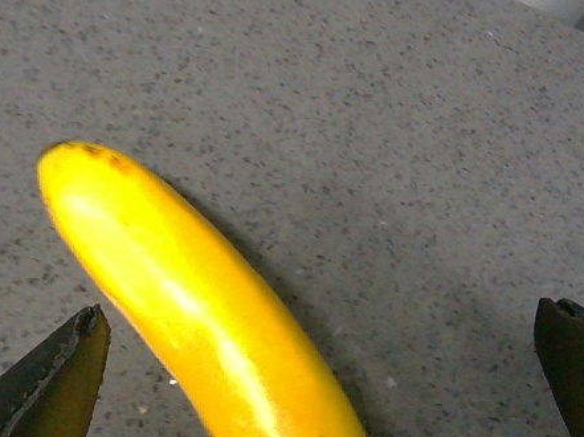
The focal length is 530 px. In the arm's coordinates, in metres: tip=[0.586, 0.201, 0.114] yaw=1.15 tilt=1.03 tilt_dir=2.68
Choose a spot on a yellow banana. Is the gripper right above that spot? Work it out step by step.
Yellow banana: at (280, 419)
Where the gripper would land: (281, 358)
Error right in the image: about 0.000 m
Error up in the image: about -0.014 m
Image right, in the arm's axes = (cos(yaw), sin(yaw)) = (cos(1.15), sin(1.15)) = (0.408, 0.913)
Image up, in the arm's axes = (-sin(yaw), cos(yaw)) = (-0.913, 0.408)
Move = error right * image right + error up * image up = 0.000 * (0.408, 0.913) + (-0.014) * (-0.913, 0.408) = (0.013, -0.006) m
New position = tip + move = (0.586, 0.201) + (0.013, -0.006) = (0.599, 0.195) m
Length of the move = sqrt(0.013^2 + (-0.006)^2) = 0.014 m
Lined up (within 0.02 m)? 0.014 < 0.02, so yes
